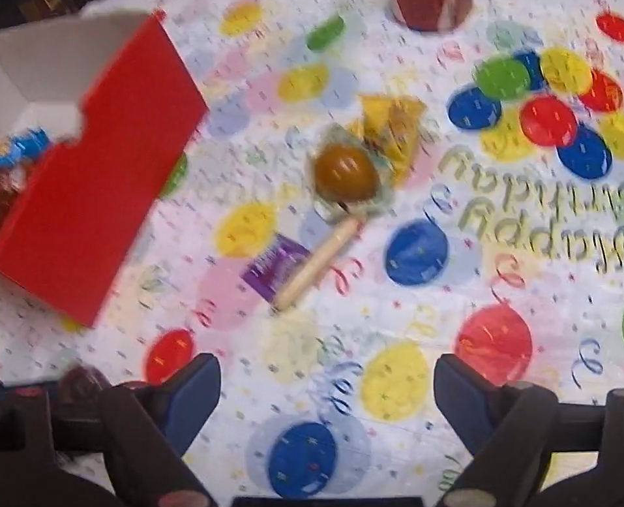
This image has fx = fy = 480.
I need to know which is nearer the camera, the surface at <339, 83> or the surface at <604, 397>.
The surface at <604, 397> is the nearer one.

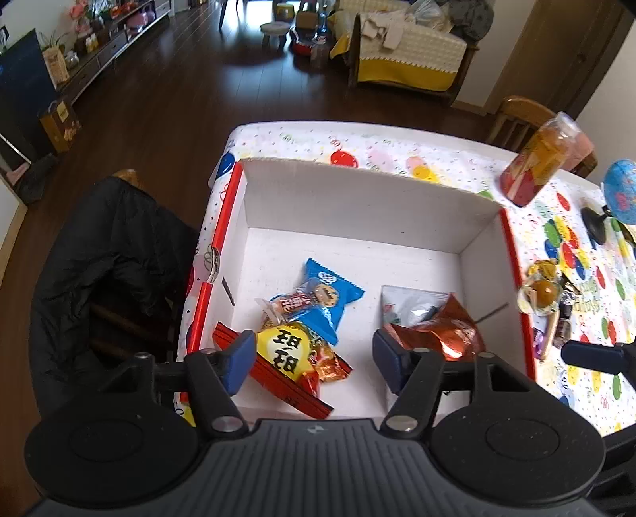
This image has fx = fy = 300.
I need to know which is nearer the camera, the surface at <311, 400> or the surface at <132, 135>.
The surface at <311, 400> is the nearer one.

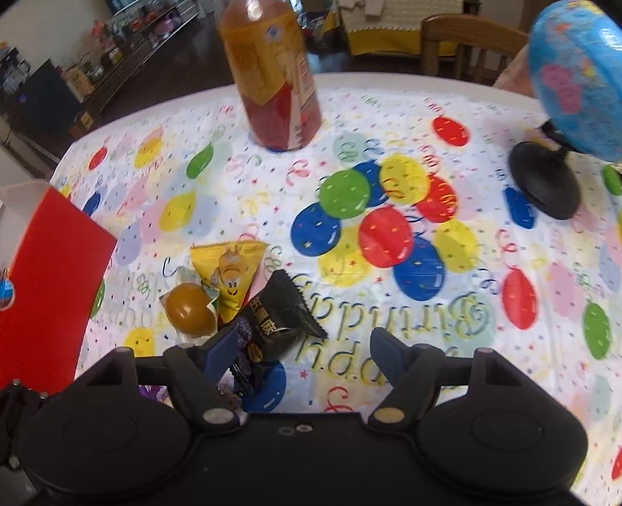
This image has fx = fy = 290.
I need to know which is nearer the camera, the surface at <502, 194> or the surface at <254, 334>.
The surface at <254, 334> is the nearer one.

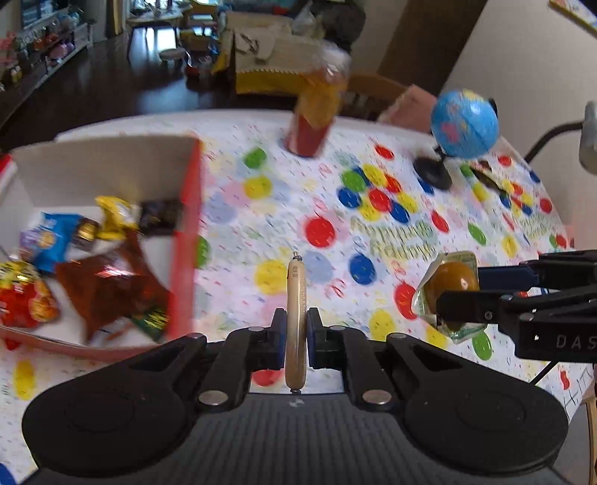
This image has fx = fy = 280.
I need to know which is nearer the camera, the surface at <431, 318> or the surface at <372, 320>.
The surface at <431, 318> is the nearer one.

